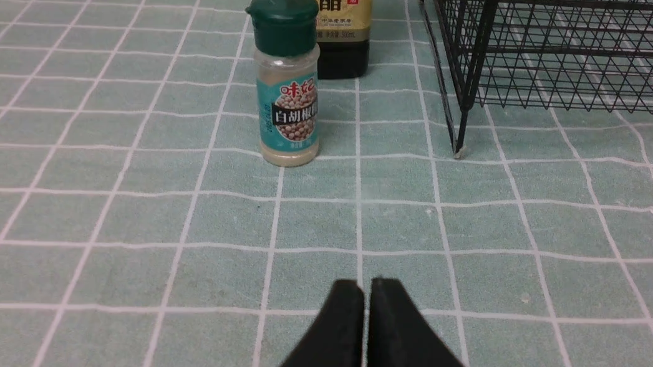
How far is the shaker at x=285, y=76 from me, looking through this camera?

30.8 centimetres

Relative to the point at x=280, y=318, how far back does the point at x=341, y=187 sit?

6.9 centimetres

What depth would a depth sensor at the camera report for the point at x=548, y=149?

37.4 centimetres

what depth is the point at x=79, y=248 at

29.8 centimetres

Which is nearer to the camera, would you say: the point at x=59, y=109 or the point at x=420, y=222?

the point at x=420, y=222

